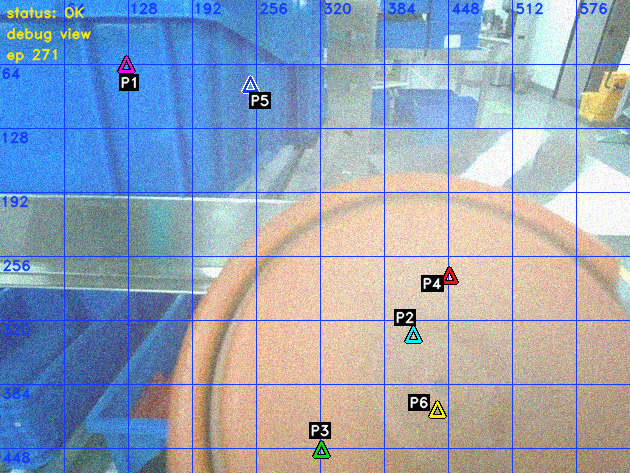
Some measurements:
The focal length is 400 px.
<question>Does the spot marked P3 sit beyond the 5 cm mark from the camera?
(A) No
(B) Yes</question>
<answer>(B)</answer>
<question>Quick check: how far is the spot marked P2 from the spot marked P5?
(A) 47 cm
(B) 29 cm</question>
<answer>(A)</answer>
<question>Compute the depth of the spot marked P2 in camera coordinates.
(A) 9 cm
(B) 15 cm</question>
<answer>(A)</answer>
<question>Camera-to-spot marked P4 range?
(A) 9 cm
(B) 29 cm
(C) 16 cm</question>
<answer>(A)</answer>
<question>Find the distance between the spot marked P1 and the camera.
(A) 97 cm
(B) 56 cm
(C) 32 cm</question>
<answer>(C)</answer>
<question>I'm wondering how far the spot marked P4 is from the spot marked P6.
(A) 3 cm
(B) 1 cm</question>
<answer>(A)</answer>
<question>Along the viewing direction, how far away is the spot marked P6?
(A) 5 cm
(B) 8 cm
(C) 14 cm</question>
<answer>(B)</answer>
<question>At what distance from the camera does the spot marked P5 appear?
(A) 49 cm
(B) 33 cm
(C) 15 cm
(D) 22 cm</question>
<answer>(A)</answer>
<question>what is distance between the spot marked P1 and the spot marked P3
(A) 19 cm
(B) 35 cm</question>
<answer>(B)</answer>
